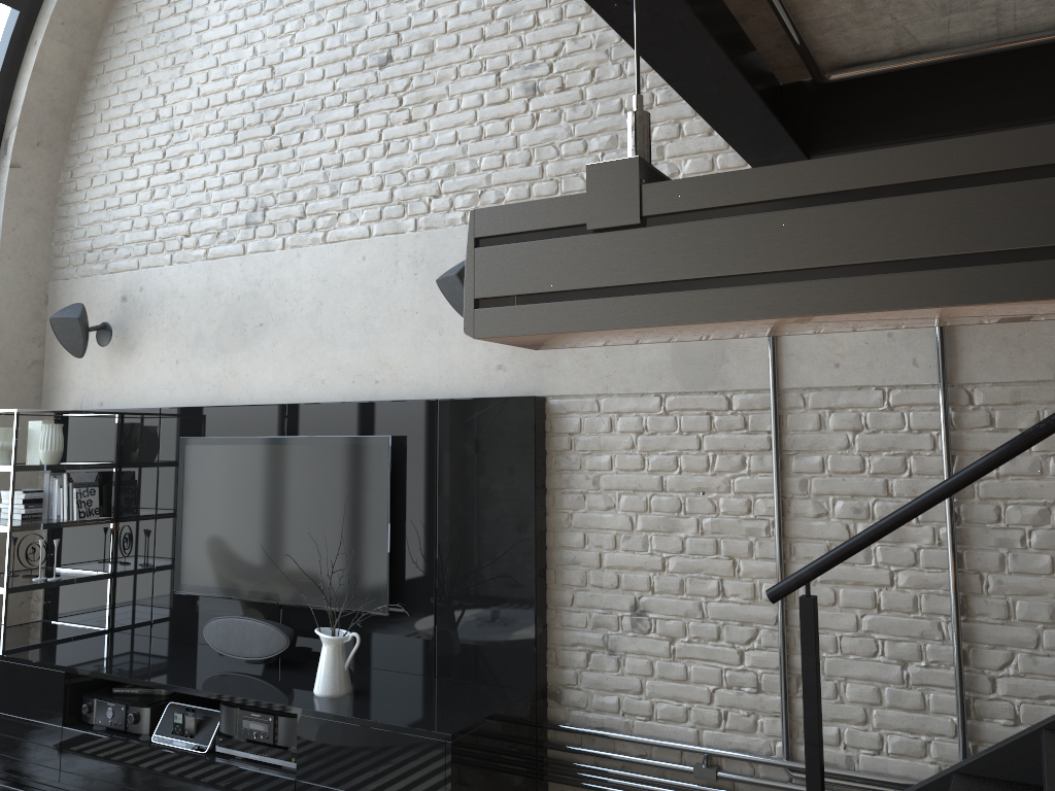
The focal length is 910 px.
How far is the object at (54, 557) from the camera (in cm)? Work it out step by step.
Endpoints: (55, 538), (52, 577)
Real size: about 19.9 cm
Apparent size = sqrt((55 - 52)^2 + (577 - 538)^2) = 39 px
Distance from the camera = focal length * real size / apparent size = 910 * 19.9 / 39 = 464.3 cm
